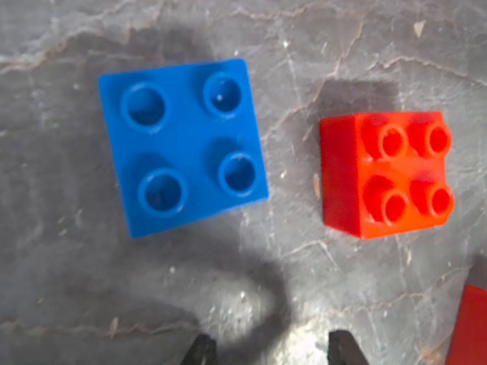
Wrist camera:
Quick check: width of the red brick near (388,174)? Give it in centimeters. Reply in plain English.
About 3.6 cm, judging by the image.

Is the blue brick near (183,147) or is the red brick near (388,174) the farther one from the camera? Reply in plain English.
Looks like the red brick.

